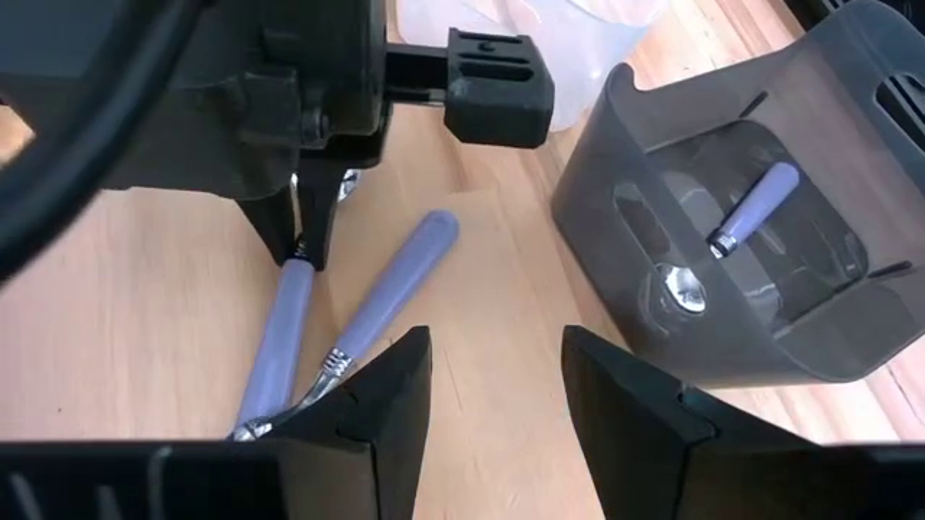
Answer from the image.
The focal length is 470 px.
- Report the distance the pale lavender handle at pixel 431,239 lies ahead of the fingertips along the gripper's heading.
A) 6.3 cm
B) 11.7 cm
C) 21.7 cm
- B
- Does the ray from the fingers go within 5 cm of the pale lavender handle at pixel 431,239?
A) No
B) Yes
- B
